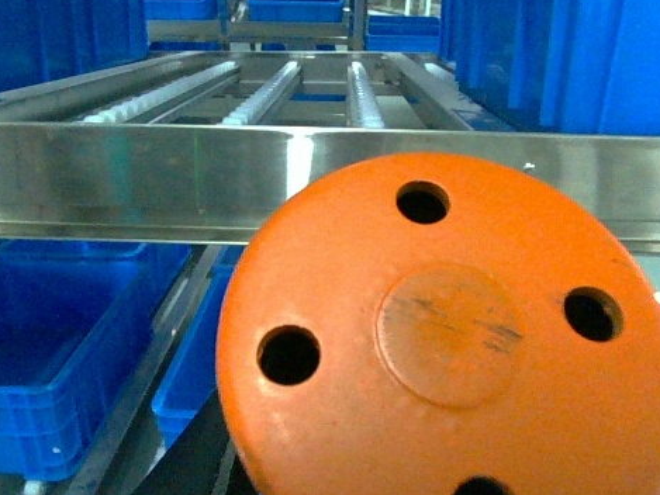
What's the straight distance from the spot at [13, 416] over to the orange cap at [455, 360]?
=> 837 mm
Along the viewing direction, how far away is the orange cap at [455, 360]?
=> 74 mm
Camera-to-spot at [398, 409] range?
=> 73 mm
